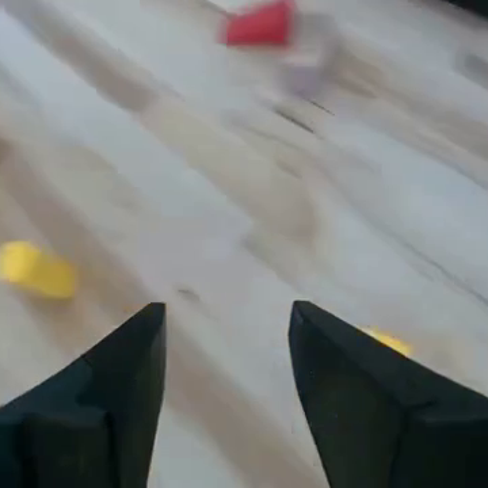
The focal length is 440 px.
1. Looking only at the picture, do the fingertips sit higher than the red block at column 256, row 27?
no
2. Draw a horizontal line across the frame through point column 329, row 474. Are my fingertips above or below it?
above
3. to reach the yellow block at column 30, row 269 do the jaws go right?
no
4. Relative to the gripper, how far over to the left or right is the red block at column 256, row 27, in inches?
1.8 inches right
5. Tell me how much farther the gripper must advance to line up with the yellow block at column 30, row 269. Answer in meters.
0.180 meters
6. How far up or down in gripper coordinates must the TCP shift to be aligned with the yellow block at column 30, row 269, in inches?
2.5 inches down
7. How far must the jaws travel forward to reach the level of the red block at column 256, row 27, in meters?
0.307 meters
